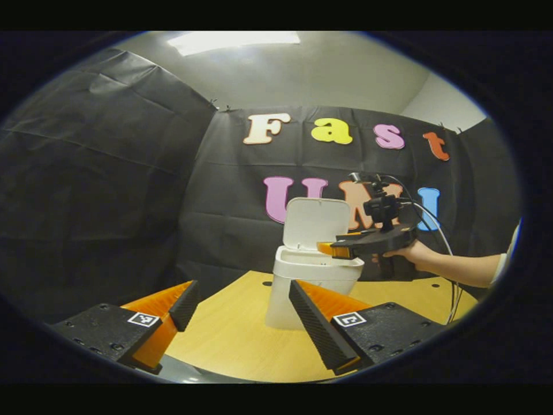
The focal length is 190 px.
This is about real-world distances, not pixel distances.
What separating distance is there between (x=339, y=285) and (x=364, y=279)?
1.936ft

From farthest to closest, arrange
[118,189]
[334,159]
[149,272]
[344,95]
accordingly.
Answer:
[344,95] > [334,159] > [149,272] > [118,189]

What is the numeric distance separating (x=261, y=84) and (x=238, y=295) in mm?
1564

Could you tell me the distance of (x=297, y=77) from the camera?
3.519 ft

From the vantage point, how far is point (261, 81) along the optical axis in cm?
109.3

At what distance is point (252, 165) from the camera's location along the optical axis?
0.95 m

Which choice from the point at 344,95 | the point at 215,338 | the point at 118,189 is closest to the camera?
the point at 215,338

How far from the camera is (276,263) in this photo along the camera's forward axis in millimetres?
376

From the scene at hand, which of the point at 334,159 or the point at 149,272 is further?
the point at 334,159

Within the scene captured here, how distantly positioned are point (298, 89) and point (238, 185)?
104.0 centimetres

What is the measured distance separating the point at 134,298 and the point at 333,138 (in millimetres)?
1382

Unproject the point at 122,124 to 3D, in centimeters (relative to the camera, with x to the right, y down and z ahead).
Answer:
(-59.4, -39.0, 45.7)

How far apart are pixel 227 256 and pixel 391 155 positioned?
1094 mm

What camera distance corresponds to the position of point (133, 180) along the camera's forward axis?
57.4 cm

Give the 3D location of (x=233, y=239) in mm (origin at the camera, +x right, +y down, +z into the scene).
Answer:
(-218, 188, 902)

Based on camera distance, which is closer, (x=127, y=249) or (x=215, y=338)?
(x=215, y=338)

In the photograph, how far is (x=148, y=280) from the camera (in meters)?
0.65

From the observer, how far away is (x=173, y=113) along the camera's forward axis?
28.50 inches

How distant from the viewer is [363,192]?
82.5 centimetres

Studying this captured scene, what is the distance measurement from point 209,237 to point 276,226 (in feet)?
1.20

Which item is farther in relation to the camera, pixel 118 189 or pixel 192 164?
pixel 192 164

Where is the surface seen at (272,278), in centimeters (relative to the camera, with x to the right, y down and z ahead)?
(-1.1, 38.0, 80.6)

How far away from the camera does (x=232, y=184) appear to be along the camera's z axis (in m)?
0.94
